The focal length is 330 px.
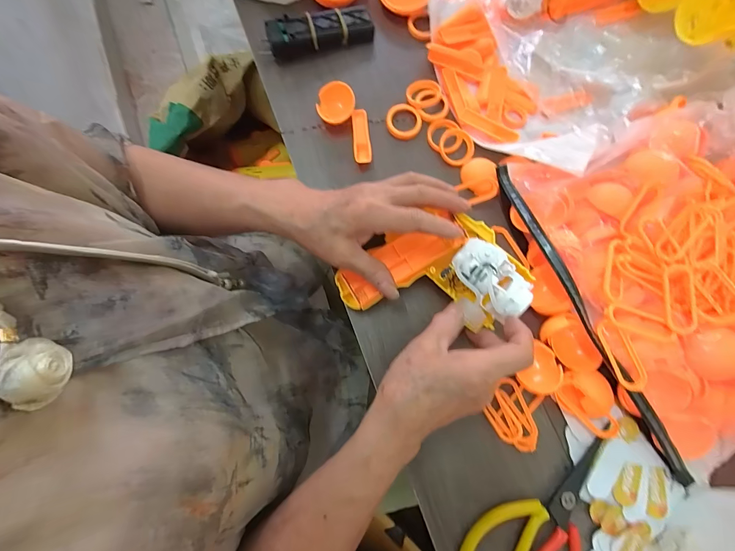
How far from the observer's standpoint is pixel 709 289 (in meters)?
0.264

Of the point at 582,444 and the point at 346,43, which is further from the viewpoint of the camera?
the point at 346,43

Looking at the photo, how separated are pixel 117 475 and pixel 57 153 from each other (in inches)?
7.72

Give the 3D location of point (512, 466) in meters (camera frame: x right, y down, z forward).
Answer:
(0.122, 0.160, 0.270)

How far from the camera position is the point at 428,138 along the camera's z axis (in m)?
0.339

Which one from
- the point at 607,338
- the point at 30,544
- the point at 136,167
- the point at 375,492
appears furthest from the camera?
the point at 136,167

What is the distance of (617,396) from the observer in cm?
27.5

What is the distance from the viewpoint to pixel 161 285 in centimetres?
20.6

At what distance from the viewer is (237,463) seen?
0.205 metres

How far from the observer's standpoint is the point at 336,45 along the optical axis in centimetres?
35.6

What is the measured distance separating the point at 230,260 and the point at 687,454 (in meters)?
0.414

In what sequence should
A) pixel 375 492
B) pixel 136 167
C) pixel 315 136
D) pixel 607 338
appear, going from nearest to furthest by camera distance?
pixel 375 492 < pixel 607 338 < pixel 136 167 < pixel 315 136

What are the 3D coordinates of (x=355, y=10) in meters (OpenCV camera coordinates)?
(-0.011, -0.272, 0.346)

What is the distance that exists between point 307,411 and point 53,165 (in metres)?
0.273

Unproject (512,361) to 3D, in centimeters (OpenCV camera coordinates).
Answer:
(9.9, 5.9, 22.2)

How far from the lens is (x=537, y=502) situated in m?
0.261

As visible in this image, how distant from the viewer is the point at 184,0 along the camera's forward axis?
47.64 inches

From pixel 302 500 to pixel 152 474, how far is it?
11.6 cm

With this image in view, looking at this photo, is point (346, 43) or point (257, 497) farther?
point (346, 43)

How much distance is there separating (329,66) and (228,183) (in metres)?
0.178

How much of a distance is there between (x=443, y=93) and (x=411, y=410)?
0.307 meters

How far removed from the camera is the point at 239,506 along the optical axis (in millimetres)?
206
